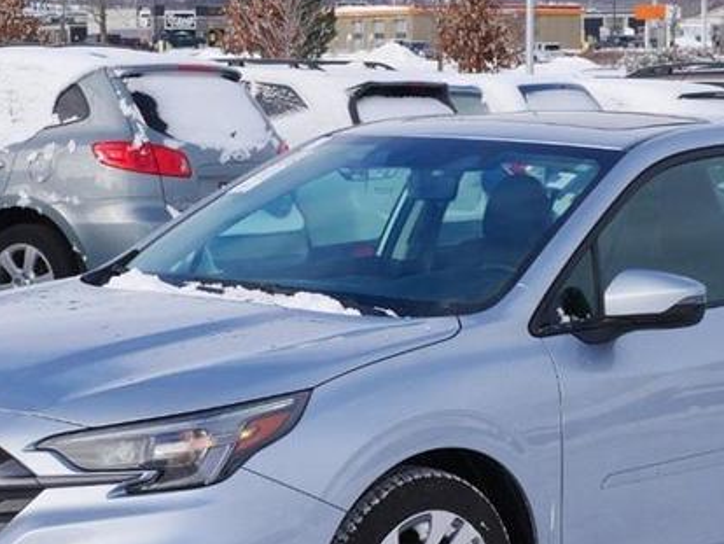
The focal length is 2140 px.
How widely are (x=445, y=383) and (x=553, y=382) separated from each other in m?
0.38

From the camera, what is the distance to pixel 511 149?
6.09 m

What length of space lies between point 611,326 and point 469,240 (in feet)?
1.63

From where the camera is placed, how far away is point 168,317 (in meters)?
5.46

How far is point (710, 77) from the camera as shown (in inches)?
802

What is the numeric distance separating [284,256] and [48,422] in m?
1.43

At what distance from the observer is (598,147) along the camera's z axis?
601 cm

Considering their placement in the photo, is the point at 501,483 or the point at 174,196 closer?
the point at 501,483

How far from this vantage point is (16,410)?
481cm

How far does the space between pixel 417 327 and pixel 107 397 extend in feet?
2.85

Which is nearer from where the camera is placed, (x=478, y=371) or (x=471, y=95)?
(x=478, y=371)

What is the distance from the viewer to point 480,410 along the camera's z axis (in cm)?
518

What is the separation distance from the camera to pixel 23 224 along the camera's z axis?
1266cm

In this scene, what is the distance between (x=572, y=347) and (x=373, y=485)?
0.78m

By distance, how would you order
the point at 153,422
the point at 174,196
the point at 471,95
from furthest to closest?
the point at 471,95, the point at 174,196, the point at 153,422

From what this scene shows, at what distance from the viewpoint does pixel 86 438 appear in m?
4.73

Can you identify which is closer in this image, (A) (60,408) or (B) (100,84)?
(A) (60,408)

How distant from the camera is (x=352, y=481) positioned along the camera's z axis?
16.1 feet

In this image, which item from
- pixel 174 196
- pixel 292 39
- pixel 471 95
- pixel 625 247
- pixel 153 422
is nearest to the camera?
pixel 153 422

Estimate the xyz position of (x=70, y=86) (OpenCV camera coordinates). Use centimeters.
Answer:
(-171, -109, 1269)

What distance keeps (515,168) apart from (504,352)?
0.82 m

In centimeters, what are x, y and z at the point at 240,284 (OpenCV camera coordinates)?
(-33, 3, 589)

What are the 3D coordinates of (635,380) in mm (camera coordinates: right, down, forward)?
(714, 283, 5576)
